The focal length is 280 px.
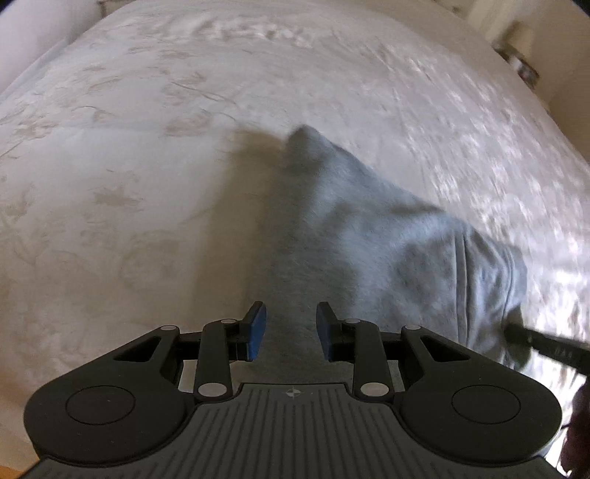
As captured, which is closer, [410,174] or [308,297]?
[308,297]

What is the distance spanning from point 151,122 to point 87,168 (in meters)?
0.083

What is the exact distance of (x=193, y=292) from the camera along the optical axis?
182 mm

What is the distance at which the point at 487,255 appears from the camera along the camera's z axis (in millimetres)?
235

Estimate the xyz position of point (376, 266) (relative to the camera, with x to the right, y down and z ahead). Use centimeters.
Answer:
(5.8, 1.2, 19.2)

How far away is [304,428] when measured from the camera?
4.9cm

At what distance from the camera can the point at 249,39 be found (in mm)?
362

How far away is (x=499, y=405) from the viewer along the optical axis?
0.045 m

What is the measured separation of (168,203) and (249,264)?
0.086 m

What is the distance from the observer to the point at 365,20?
0.535 m

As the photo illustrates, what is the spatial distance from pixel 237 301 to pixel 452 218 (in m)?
0.217

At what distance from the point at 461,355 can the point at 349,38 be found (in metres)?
0.599

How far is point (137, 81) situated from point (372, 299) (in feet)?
1.219

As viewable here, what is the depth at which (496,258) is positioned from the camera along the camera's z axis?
236 millimetres

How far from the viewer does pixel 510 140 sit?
39.7 cm

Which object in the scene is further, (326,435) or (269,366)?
(269,366)

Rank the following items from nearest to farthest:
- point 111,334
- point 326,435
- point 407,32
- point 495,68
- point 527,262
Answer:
1. point 326,435
2. point 111,334
3. point 527,262
4. point 407,32
5. point 495,68

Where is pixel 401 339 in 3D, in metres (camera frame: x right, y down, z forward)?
(0.039, 0.033, 0.092)

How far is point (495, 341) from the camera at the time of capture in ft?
0.642

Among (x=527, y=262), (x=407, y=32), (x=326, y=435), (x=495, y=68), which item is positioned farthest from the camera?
(x=495, y=68)

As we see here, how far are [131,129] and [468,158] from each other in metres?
0.426

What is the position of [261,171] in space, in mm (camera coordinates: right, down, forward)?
(-31, -70, 238)
